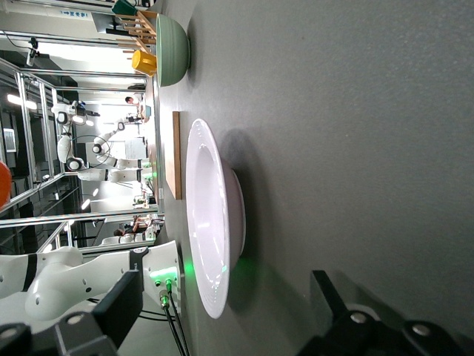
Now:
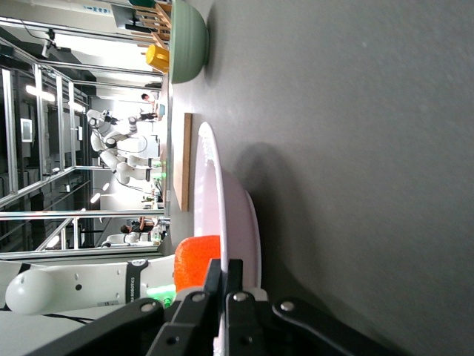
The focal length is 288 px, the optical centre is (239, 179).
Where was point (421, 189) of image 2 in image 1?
[306, 136]
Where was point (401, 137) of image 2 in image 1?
[298, 111]
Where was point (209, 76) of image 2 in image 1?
[193, 78]
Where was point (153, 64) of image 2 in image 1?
[139, 68]
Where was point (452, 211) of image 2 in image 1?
[316, 144]
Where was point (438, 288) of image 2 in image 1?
[314, 183]
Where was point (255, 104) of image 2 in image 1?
[228, 99]
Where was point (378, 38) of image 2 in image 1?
[286, 57]
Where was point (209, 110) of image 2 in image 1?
[195, 107]
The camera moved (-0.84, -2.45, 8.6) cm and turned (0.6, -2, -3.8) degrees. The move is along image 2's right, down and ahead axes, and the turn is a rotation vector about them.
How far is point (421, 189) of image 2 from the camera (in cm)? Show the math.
Match in image 1: (306, 136)
Lens distortion: small
With the camera's turn undone = (306, 136) rotated by (-0.6, 2, 3.8) degrees = (319, 144)
Parallax in x = 319 − 421 = -102 px
Pixels from centre = 319 − 239 = 80 px
Depth = (focal length × move right − pixels from centre × move ahead) / parallax = (288 × (-0.84) − 80 × 8.6) / (-102) = (-241.92 − 688) / (-102) = -929.92 / (-102) = 9.1 cm
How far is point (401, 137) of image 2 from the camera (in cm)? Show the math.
Match in image 1: (298, 111)
Lens distortion: small
With the camera's turn undone = (298, 111) rotated by (-0.6, 2, 3.8) degrees = (313, 118)
Parallax in x = 313 − 401 = -88 px
Pixels from centre = 313 − 239 = 74 px
Depth = (focal length × move right − pixels from centre × move ahead) / parallax = (288 × (-0.84) − 74 × 8.6) / (-88) = (-241.92 − 636.4) / (-88) = -878.32 / (-88) = 10.0 cm
